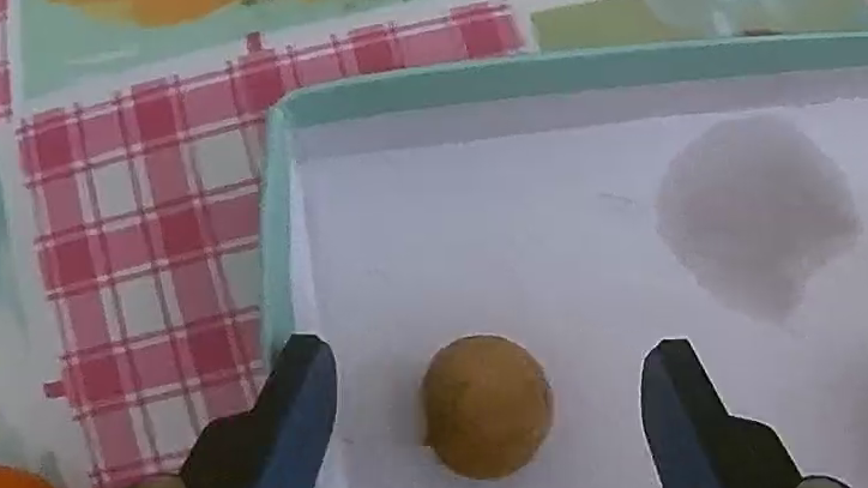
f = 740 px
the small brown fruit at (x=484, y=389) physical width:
2.5 cm
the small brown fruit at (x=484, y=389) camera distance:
12.9 cm
